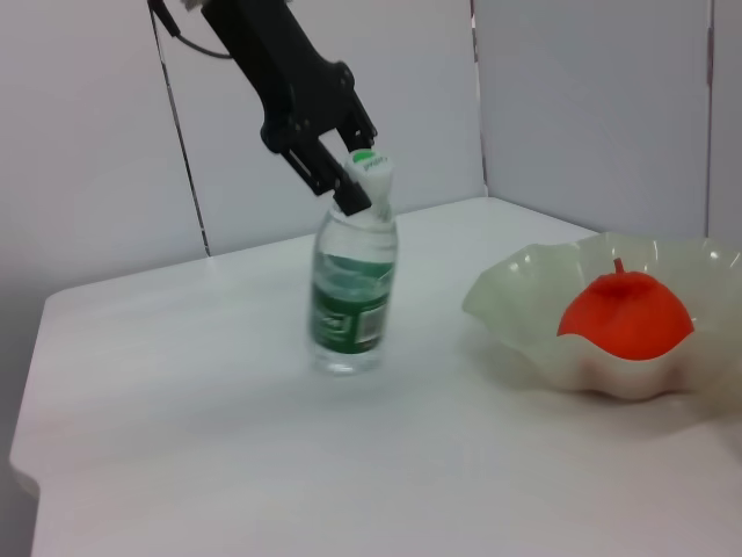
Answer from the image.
1. Before I do anything, I need to know how wide the white cap is. Give it in cm. Use a full sentence.
The white cap measures 3.6 centimetres across.
2. Quick one: depth of the bottle? Give it in cm. Use a full sentence.
The distance between the lens and the bottle is 49.6 centimetres.
3. Which of the white cap and the fruit plate is at the greater distance from the camera? Use a full sentence.
Out of the white cap and the fruit plate, the one further from the camera is the fruit plate.
